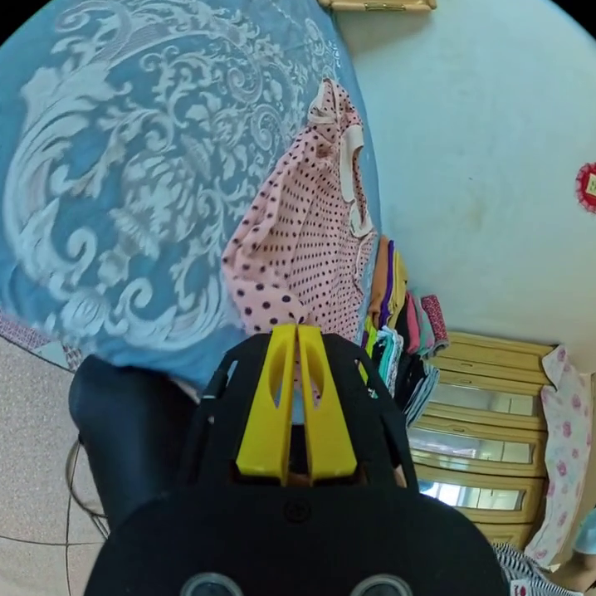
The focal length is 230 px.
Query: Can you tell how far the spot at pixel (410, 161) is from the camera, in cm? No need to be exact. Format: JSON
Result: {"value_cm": 117}
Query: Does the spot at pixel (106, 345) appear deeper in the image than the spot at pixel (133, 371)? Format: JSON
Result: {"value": false}
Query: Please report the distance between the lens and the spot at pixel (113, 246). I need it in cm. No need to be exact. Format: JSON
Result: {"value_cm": 16}
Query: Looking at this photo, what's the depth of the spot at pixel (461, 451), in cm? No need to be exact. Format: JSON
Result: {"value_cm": 173}
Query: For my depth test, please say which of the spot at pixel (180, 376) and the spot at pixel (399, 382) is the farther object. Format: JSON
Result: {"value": "spot at pixel (399, 382)"}
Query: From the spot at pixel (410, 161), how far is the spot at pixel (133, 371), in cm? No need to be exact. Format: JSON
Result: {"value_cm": 156}
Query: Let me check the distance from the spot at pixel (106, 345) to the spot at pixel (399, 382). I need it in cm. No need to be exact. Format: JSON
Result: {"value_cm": 183}
